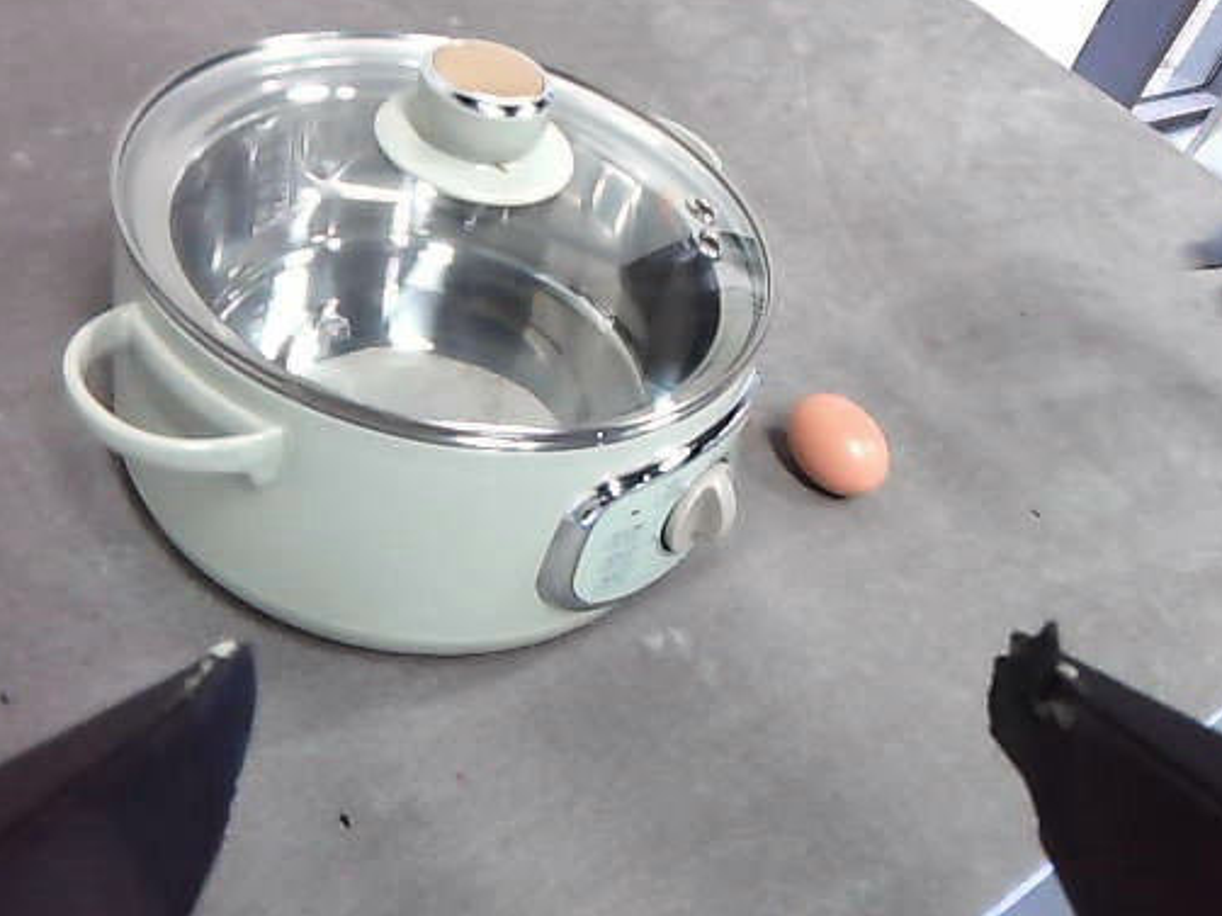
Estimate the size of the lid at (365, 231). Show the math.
Physical size ~ 23.7 cm
Edges: (114, 205), (766, 274)
Size in pixels = sqrt((766 - 114)**2 + (274 - 205)**2) = 656 px
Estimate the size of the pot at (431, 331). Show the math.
Physical size ~ 21.6 cm
Edges: (115, 295), (749, 395)
Size in pixels = sqrt((749 - 115)**2 + (395 - 295)**2) = 642 px
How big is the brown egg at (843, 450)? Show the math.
Physical size ~ 5.9 cm
Edges: (796, 403), (879, 485)
Size in pixels = sqrt((879 - 796)**2 + (485 - 403)**2) = 117 px
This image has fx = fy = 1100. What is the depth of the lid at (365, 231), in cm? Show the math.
Depth = focal length * physical size / size in pixels = 1100 * 23.7 / 656 = 39.7 cm
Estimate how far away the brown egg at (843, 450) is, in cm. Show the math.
Depth = focal length * physical size / size in pixels = 1100 * 5.9 / 117 = 55.5 cm
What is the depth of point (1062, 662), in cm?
12.1
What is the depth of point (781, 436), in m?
0.585
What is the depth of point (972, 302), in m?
0.725
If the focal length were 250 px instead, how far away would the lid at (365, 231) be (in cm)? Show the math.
Depth = focal length * physical size / size in pixels = 250 * 23.7 / 656 = 9.0 cm
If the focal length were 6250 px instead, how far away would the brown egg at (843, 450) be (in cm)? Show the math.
Depth = focal length * physical size / size in pixels = 6250 * 5.9 / 117 = 315.2 cm
